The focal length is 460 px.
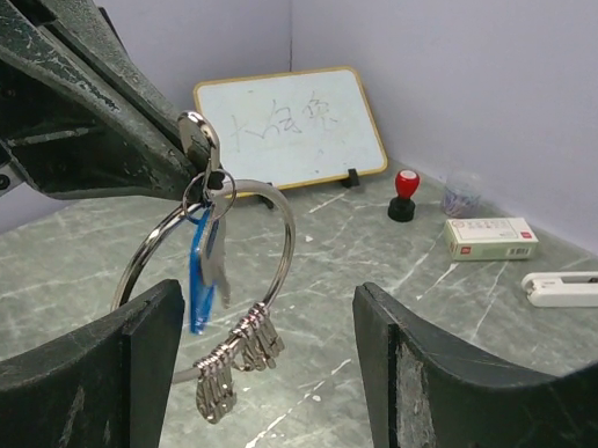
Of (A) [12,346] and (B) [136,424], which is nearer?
(B) [136,424]

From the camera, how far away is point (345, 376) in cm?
49.5

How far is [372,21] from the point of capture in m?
0.793

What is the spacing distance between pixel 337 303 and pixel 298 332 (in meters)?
0.068

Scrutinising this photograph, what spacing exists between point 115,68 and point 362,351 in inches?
4.55

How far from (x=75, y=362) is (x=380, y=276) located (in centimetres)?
56.2

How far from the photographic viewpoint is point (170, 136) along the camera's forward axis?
5.25 inches

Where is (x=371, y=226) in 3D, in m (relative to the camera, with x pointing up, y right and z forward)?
(-0.004, 0.111, 0.703)

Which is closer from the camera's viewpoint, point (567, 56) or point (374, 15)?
point (567, 56)

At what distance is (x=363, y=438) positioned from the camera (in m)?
0.442

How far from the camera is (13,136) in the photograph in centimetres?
15.5

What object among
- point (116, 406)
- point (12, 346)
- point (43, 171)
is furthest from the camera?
point (12, 346)

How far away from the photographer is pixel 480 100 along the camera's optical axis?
2.349 ft

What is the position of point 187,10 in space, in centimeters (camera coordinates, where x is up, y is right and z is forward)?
(35.5, -18.6, 75.7)

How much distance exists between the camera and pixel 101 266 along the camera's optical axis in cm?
62.2

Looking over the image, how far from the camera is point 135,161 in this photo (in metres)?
0.141

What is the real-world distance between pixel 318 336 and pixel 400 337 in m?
0.454
